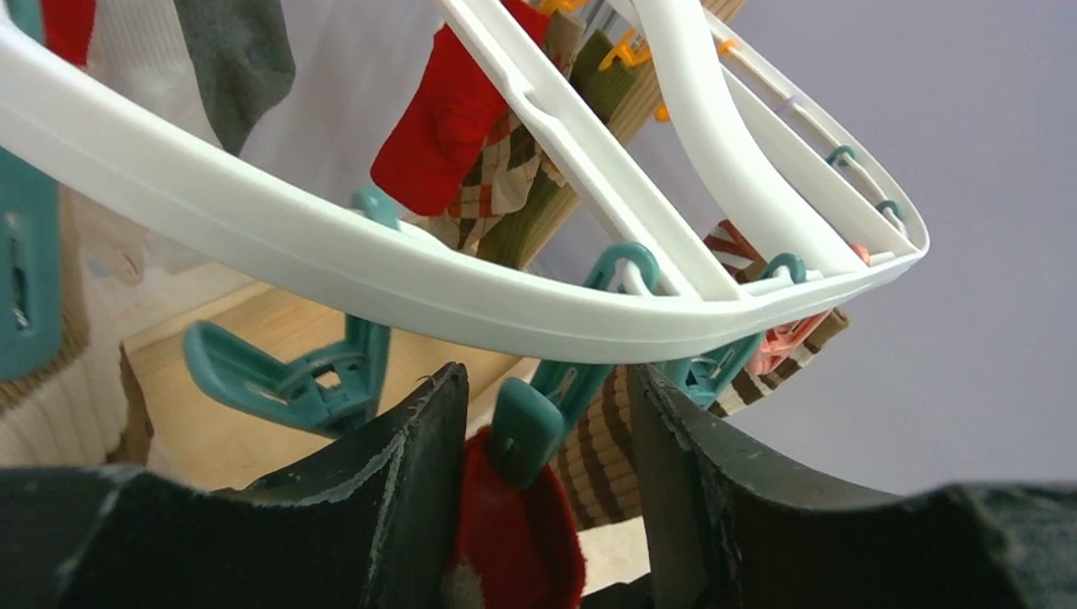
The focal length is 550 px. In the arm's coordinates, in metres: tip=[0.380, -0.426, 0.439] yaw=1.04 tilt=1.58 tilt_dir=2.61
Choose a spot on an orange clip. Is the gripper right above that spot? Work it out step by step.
Orange clip: pixel (622, 50)
Going straight down, the gripper lands at: (547, 375)
Offset right in the image ≈ 0.081 m
Offset up in the image ≈ 0.343 m
Image right, in the arm's axes = (cos(yaw), sin(yaw)) = (cos(1.04), sin(1.04)) = (0.506, 0.862)
Image up, in the arm's axes = (-sin(yaw), cos(yaw)) = (-0.862, 0.506)
Move = offset right × image right + offset up × image up = 0.081 × (0.506, 0.862) + 0.343 × (-0.862, 0.506) = (-0.255, 0.243) m
New position = tip + move = (0.380, -0.426) + (-0.255, 0.243) = (0.125, -0.183) m
Length of the move = √((-0.255)² + 0.243²) = 0.352 m
Lined up (within 0.02 m)? 0.352 ≥ 0.02, so no
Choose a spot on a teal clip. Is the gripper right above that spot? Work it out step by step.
Teal clip: pixel (540, 409)
Going straight down, the gripper lands at: (547, 375)
Offset right in the image ≈ -0.011 m
Offset up in the image ≈ -0.023 m
Image right, in the arm's axes = (cos(yaw), sin(yaw)) = (cos(1.04), sin(1.04)) = (0.506, 0.862)
Image up, in the arm's axes = (-sin(yaw), cos(yaw)) = (-0.862, 0.506)
Move = offset right × image right + offset up × image up = -0.011 × (0.506, 0.862) + (-0.023) × (-0.862, 0.506) = (0.014, -0.021) m
New position = tip + move = (0.380, -0.426) + (0.014, -0.021) = (0.394, -0.447) m
Length of the move = √(0.014² + (-0.021)²) = 0.025 m
Lined up (within 0.02 m)? 0.025 ≥ 0.02, so no
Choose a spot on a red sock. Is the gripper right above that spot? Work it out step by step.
Red sock: pixel (432, 149)
Going straight down, the gripper lands at: (547, 375)
Offset right in the image ≈ -0.027 m
Offset up in the image ≈ 0.328 m
Image right, in the arm's axes = (cos(yaw), sin(yaw)) = (cos(1.04), sin(1.04)) = (0.506, 0.862)
Image up, in the arm's axes = (-sin(yaw), cos(yaw)) = (-0.862, 0.506)
Move = offset right × image right + offset up × image up = -0.027 × (0.506, 0.862) + 0.328 × (-0.862, 0.506) = (-0.296, 0.143) m
New position = tip + move = (0.380, -0.426) + (-0.296, 0.143) = (0.084, -0.283) m
Length of the move = √((-0.296)² + 0.143²) = 0.329 m
Lined up (within 0.02 m)? 0.329 ≥ 0.02, so no
